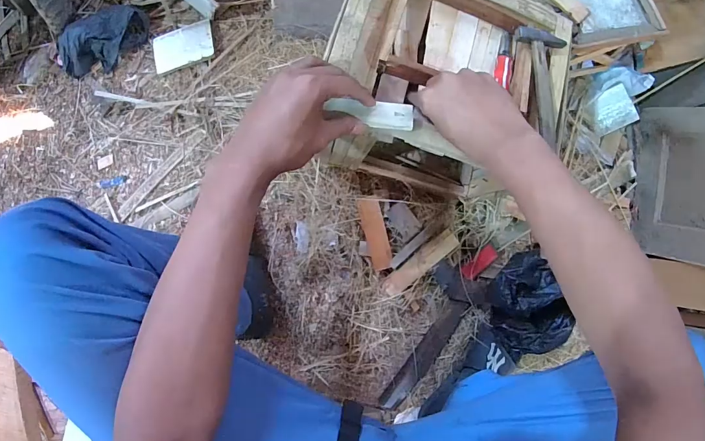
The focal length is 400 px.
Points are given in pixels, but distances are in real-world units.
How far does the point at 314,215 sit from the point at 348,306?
16.8 centimetres

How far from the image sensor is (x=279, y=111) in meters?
0.320

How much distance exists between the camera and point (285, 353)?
0.672 meters

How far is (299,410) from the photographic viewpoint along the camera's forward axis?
374 mm

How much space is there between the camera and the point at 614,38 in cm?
47.6

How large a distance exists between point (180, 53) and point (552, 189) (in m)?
0.691

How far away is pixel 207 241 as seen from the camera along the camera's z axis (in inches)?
11.28

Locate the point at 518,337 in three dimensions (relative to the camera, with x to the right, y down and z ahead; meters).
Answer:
(0.297, 0.204, 0.649)

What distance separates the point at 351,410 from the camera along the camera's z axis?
41.8cm

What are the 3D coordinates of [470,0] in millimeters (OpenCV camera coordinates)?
(142, -281, 433)

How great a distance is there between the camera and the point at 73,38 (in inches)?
22.44

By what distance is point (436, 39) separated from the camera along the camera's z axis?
1.496 feet

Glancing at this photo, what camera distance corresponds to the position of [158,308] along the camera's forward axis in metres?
0.267

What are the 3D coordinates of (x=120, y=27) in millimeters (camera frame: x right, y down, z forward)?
(-455, -392, 623)

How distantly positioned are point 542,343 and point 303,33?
0.698 metres
